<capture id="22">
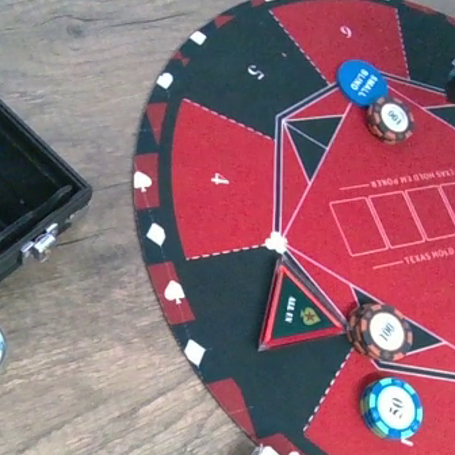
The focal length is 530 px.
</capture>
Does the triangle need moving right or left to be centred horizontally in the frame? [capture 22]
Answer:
left
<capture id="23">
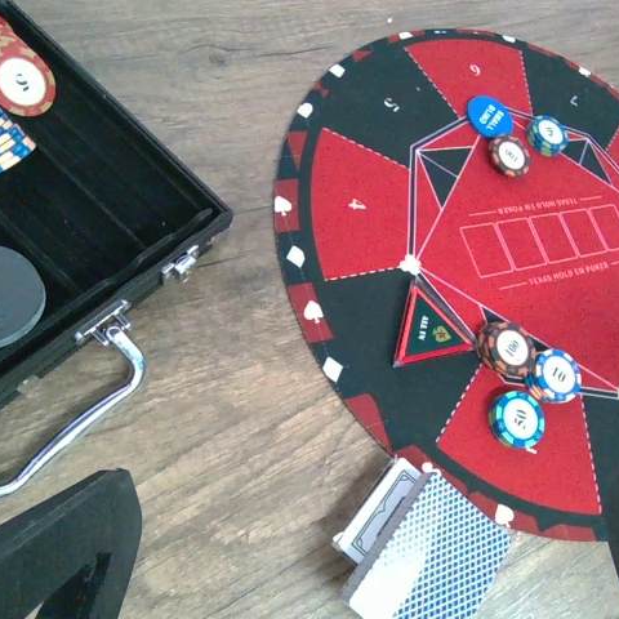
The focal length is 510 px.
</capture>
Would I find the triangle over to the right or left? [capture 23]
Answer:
right
